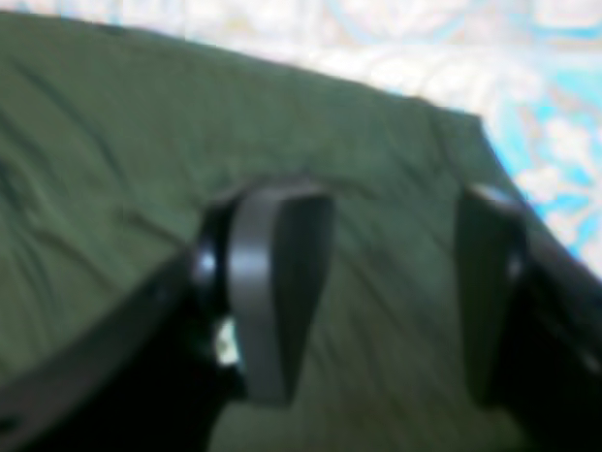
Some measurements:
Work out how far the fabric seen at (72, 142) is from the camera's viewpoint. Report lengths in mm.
286 mm.
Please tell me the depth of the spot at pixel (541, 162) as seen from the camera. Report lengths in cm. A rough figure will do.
18 cm.
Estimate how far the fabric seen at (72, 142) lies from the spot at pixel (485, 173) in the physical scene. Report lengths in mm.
207 mm.
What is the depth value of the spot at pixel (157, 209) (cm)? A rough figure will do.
26 cm.
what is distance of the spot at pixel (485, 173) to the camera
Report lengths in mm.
191 mm.
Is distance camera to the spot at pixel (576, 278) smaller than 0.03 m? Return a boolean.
False
